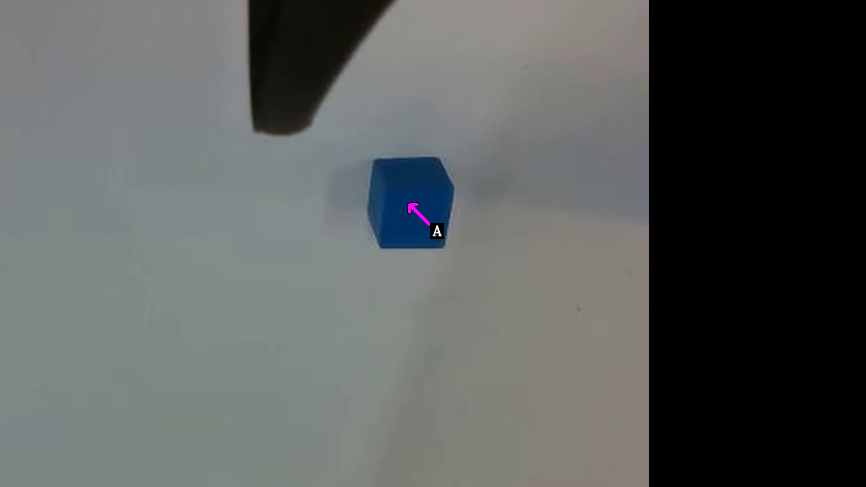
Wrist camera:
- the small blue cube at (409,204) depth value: 38.7 centimeters
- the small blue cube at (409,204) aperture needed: 3.3 centimeters
